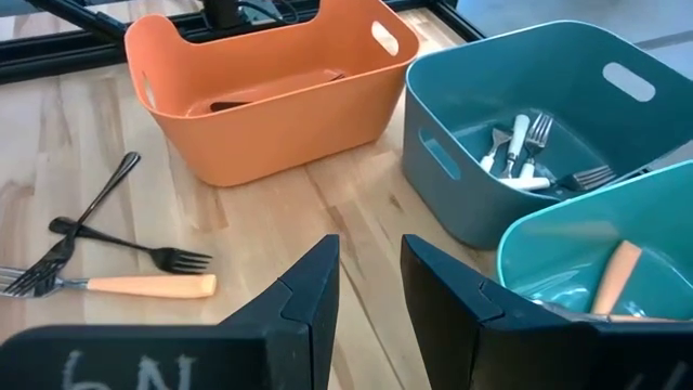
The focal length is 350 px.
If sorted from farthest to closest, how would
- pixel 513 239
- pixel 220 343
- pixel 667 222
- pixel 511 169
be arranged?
1. pixel 511 169
2. pixel 667 222
3. pixel 513 239
4. pixel 220 343

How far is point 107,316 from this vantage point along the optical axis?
0.30 meters

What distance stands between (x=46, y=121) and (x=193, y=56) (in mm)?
205

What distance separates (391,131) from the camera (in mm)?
452

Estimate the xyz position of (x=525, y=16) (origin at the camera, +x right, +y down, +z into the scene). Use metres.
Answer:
(1.268, -1.222, 2.439)

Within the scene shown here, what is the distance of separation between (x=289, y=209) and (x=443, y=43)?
40.7 centimetres

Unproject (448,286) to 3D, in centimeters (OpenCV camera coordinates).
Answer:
(2.2, 2.0, 7.3)

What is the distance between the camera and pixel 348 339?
0.30 meters

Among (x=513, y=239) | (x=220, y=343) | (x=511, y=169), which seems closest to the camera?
(x=220, y=343)

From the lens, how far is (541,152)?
0.44 meters

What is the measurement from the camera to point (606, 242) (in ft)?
1.11

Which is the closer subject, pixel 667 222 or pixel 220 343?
pixel 220 343

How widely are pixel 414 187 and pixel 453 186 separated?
0.277 feet

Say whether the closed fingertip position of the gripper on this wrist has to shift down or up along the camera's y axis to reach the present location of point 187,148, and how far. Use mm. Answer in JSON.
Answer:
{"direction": "up", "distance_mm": 57}

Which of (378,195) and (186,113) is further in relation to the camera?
(186,113)

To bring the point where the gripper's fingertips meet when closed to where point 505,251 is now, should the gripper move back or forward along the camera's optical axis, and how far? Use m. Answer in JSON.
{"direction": "forward", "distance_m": 0.131}

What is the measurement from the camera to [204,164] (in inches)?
13.19

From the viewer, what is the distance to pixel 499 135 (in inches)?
17.24

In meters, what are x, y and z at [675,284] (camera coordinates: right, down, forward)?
(0.321, 0.090, 0.339)

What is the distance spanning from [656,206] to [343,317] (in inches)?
11.63

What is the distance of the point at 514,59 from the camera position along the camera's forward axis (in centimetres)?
41.1

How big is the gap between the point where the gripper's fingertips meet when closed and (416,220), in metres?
0.27

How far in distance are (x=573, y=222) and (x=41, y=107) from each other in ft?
1.99

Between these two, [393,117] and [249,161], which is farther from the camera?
[393,117]

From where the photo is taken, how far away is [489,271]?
342mm

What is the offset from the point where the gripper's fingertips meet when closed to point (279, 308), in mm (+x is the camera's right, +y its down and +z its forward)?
(-22, 2, -46)

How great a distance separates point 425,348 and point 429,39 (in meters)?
0.60
